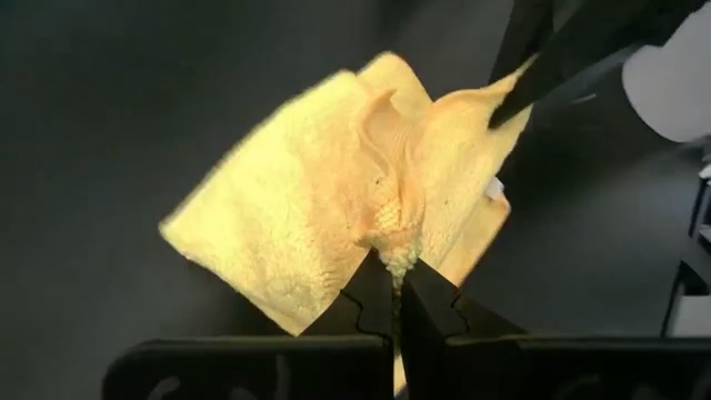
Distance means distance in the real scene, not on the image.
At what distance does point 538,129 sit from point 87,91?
0.290m

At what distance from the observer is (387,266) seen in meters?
0.090

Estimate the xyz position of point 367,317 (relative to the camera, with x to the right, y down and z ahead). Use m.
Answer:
(0.002, 0.020, 0.064)

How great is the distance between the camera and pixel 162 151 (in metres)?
0.191

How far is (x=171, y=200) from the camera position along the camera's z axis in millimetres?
185

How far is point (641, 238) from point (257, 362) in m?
0.325

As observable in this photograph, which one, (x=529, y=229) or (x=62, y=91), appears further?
(x=529, y=229)

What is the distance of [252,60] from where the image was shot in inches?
8.72

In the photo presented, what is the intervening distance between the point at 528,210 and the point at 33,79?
0.300m

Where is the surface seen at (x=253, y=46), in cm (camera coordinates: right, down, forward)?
(-6.6, -9.9, 22.5)

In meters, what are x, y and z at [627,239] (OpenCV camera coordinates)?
(0.201, 0.027, 0.266)

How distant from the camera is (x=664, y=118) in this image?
0.292m

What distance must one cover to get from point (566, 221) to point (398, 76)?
6.19 inches

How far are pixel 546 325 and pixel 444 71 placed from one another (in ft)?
0.611

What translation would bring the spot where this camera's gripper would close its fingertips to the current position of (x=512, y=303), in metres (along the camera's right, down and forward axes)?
(0.087, 0.044, 0.116)

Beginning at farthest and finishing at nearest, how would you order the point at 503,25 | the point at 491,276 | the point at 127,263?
the point at 503,25 → the point at 491,276 → the point at 127,263

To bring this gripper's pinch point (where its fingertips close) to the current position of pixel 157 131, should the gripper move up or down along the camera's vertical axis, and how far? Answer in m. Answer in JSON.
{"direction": "up", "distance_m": 0.058}

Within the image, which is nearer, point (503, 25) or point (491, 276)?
point (491, 276)

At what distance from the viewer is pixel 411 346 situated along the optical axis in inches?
3.16

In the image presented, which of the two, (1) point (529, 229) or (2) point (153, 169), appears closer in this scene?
(2) point (153, 169)

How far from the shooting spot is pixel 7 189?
0.546 ft

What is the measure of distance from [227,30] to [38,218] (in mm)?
145

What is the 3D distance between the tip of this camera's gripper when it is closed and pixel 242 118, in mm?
144

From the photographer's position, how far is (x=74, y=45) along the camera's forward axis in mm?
194

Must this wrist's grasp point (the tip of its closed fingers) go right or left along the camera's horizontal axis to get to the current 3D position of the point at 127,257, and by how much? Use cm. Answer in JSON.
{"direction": "left", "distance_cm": 12.2}

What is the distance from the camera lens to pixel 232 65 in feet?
0.711

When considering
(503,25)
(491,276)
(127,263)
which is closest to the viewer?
(127,263)
